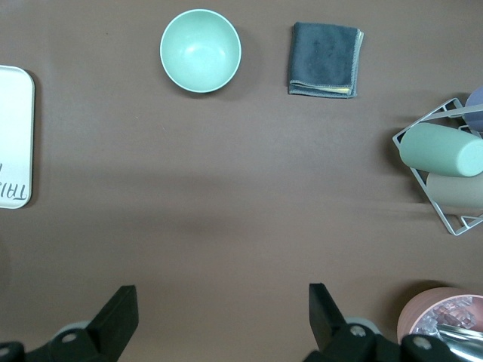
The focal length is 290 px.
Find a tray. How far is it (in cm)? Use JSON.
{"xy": [17, 87], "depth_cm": 54.1}
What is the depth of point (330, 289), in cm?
57.5
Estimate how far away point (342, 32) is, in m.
0.517
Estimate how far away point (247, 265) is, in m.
0.573
